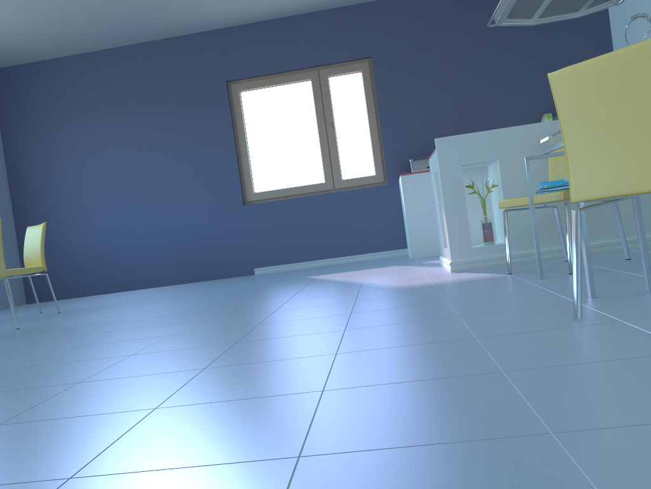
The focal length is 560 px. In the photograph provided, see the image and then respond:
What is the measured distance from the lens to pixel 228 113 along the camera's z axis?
5.69 metres

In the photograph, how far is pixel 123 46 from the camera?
578 centimetres

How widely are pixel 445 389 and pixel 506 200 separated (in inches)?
74.7

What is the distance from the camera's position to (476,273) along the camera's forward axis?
312 centimetres

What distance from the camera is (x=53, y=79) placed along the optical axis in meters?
5.87

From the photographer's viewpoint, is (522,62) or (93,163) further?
(93,163)

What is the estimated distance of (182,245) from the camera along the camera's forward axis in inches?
228

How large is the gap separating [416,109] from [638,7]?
202cm

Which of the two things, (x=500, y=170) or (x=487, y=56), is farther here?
(x=487, y=56)

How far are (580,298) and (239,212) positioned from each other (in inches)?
175

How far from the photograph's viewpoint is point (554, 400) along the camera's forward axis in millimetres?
988

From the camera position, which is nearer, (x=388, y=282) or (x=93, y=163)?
(x=388, y=282)

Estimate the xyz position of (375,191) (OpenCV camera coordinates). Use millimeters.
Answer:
(493, -525, 5571)

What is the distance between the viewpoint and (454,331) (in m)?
1.68

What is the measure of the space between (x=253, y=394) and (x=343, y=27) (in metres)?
4.93

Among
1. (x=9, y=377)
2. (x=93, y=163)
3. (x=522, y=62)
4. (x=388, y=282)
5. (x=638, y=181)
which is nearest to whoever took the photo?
(x=638, y=181)

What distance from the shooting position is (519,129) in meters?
3.29

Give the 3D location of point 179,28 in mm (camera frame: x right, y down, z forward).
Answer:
(-1433, -2114, 5538)

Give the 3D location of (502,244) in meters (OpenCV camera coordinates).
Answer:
(1.04, 0.00, 3.32)

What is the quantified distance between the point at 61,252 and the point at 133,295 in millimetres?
1309

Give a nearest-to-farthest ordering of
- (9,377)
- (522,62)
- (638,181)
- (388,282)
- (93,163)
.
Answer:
(638,181), (9,377), (388,282), (522,62), (93,163)

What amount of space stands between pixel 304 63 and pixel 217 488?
17.2 feet

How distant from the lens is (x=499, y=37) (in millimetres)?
5392
